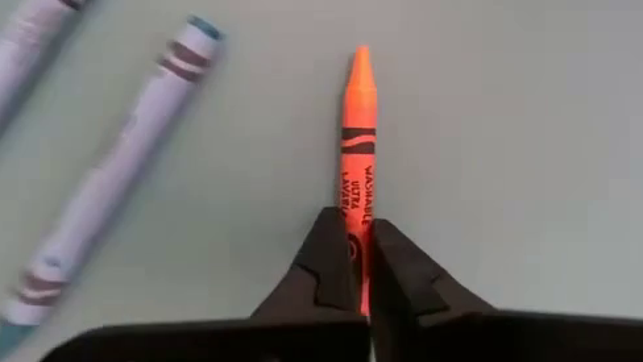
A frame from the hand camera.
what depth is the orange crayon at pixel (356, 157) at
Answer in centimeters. Approximately 10.1 centimeters.
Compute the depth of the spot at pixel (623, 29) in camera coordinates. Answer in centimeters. Approximately 11.9 centimeters.
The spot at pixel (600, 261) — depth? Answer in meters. Approximately 0.123 meters.
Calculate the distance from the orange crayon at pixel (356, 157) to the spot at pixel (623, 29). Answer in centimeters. Approximately 8.8 centimeters.
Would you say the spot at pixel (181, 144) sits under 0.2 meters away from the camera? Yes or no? Yes.
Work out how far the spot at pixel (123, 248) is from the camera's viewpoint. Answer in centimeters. Approximately 10.0 centimeters.
